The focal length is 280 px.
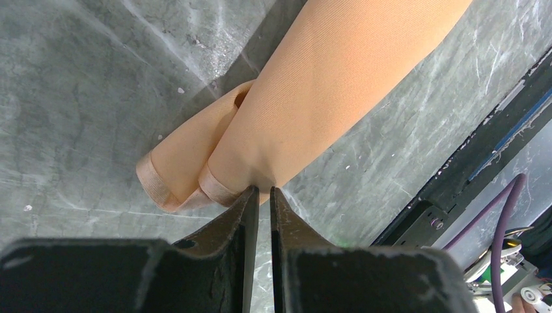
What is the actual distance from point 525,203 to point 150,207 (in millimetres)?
608

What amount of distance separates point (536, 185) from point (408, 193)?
0.349m

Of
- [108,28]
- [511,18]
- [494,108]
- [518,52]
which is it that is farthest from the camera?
[494,108]

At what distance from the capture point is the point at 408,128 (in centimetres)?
20.6

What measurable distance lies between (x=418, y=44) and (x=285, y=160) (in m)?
0.079

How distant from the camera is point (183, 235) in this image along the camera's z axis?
0.162 meters

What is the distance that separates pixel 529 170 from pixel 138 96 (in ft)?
1.617

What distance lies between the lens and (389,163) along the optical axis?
0.723ft

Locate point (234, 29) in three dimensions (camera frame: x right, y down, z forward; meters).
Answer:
(-0.017, -0.052, 0.113)

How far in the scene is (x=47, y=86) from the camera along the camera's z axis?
0.313 ft

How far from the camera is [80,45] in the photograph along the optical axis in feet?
0.307

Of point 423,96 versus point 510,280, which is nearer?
point 423,96

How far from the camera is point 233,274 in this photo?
67 millimetres

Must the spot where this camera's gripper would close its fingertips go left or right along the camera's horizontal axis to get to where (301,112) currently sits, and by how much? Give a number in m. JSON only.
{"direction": "right", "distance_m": 0.018}

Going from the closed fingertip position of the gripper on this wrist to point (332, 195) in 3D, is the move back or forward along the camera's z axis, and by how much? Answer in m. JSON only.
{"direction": "forward", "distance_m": 0.059}

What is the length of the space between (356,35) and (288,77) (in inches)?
1.28

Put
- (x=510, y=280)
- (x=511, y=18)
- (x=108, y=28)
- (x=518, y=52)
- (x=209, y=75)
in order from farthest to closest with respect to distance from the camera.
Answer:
(x=510, y=280) > (x=518, y=52) > (x=511, y=18) > (x=209, y=75) > (x=108, y=28)

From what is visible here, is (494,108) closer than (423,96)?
No

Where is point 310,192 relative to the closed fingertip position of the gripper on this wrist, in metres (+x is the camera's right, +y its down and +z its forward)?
(0.030, 0.006, 0.045)

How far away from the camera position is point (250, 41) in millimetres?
119

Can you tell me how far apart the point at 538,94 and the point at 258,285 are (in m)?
0.317

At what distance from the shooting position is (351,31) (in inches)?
4.49

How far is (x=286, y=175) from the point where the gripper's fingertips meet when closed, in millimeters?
17

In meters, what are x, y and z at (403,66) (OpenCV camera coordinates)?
(0.060, -0.042, 0.130)

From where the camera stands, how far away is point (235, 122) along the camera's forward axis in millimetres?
120

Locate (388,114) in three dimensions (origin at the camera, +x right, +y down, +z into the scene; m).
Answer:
(0.075, -0.029, 0.187)
